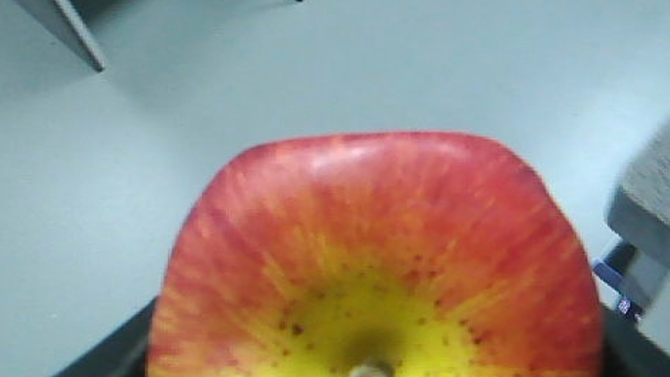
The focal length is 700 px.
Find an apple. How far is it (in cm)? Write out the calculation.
Pixel: (376, 352)
Edge pixels: (151, 335), (601, 335)
Apparent size = 601 - 151 = 450 px
True size ~ 6.1 cm
Distance = focal length * true size / apparent size = 700 * 6.1 / 450 = 9.5 cm
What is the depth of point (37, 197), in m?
1.412
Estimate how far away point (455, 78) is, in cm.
146.0
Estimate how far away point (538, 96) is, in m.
1.414
